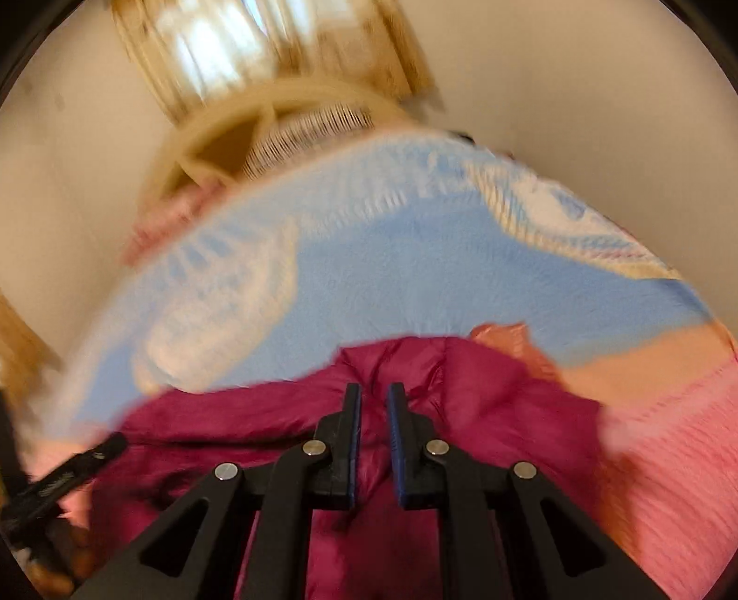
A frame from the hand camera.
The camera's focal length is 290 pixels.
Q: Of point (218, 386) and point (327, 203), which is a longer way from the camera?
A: Point (327, 203)
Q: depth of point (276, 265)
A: 38.7cm
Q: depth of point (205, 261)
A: 56.6cm
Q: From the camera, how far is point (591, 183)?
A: 97.7cm
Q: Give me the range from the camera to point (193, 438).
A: 17.6cm
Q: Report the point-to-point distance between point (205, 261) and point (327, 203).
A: 30.9cm
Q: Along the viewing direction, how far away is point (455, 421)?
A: 12.7cm
